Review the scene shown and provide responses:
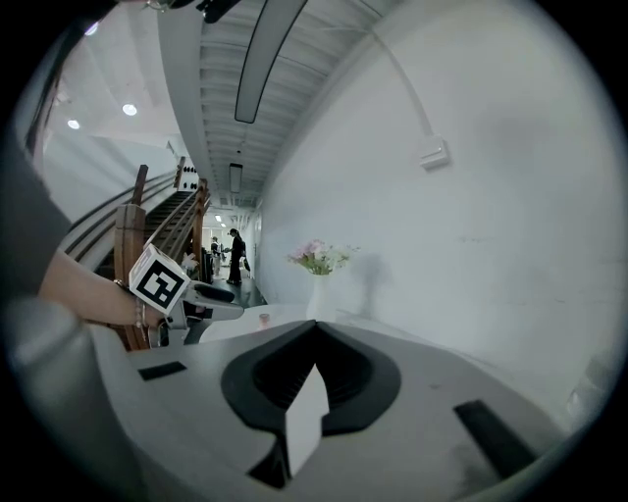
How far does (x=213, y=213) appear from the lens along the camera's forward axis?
438.9 centimetres

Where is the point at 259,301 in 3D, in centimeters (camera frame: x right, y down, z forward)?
(-110.8, 110.3, 275.5)

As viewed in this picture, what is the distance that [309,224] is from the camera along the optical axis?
43.33 inches

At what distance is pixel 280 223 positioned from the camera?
1809 mm

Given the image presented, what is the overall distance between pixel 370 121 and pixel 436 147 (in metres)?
0.41

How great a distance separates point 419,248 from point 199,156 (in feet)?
9.26

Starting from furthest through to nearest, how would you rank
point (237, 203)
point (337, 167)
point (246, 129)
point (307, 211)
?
point (237, 203)
point (246, 129)
point (307, 211)
point (337, 167)

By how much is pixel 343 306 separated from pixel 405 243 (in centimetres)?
45.5

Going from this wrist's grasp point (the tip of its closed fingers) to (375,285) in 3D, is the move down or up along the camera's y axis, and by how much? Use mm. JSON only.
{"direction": "down", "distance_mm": 108}

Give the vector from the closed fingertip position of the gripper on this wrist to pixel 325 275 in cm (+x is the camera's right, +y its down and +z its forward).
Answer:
(4.2, 4.2, 37.8)

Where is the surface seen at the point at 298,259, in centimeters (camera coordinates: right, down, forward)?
(-5.4, 4.3, 48.8)

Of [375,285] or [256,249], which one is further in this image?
[256,249]

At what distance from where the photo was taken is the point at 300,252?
0.48m

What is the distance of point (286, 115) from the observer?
4.505 ft

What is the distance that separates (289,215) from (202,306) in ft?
4.50

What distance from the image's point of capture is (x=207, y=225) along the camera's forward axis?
4.68m

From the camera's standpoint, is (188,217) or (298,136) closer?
(298,136)

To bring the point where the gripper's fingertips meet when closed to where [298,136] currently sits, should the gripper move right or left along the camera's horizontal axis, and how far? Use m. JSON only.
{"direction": "left", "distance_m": 0.165}

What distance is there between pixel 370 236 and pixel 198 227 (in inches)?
117.94

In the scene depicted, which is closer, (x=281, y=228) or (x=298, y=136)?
(x=298, y=136)

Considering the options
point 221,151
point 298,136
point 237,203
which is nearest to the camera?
point 298,136

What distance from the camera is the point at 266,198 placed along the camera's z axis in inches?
107.71

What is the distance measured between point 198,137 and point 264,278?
2480mm

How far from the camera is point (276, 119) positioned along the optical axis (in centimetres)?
142.4

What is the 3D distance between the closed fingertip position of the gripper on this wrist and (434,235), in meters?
0.46

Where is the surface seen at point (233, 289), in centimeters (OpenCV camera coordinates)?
(-203.1, 107.5, 331.8)

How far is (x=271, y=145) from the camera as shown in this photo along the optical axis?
76.80 inches
